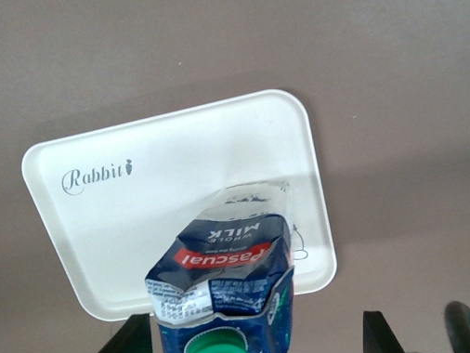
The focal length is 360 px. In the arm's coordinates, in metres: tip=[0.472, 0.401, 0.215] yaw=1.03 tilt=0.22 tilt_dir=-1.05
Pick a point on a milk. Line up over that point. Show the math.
Milk: at (228, 280)
Spot straight below the gripper: (257, 318)
Offset right in the picture ~ -0.015 m
Offset up in the picture ~ 0.013 m
Picture right, in the arm's axes = (cos(yaw), sin(yaw)) = (cos(1.03), sin(1.03)) = (0.515, 0.857)
Picture up, in the arm's axes = (-sin(yaw), cos(yaw)) = (-0.857, 0.515)
Move = offset right * picture right + offset up * picture up = -0.015 * (0.515, 0.857) + 0.013 * (-0.857, 0.515) = (-0.019, -0.006) m
Goal = tip + move = (0.472, 0.401) + (-0.019, -0.006) = (0.453, 0.395) m
Distance to move = sqrt((-0.019)**2 + (-0.006)**2) = 0.01992 m
Lined up to begin with (within 0.02 m)? 0.01992 < 0.02, so yes
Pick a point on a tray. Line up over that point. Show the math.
Tray: at (122, 232)
Spot straight below the gripper: (257, 318)
Offset right in the picture ~ -0.188 m
Offset up in the picture ~ -0.059 m (measured parallel to the ground, though from here the point appears above the landing spot)
Picture right, in the arm's axes = (cos(yaw), sin(yaw)) = (cos(1.03), sin(1.03)) = (0.515, 0.857)
Picture up, in the arm's axes = (-sin(yaw), cos(yaw)) = (-0.857, 0.515)
Move = offset right * picture right + offset up * picture up = -0.188 * (0.515, 0.857) + (-0.059) * (-0.857, 0.515) = (-0.046, -0.192) m
Goal = tip + move = (0.472, 0.401) + (-0.046, -0.192) = (0.426, 0.209) m
Distance to move = sqrt((-0.046)**2 + (-0.192)**2) = 0.197 m
Lined up to begin with (within 0.02 m)? 0.197 >= 0.02, so no
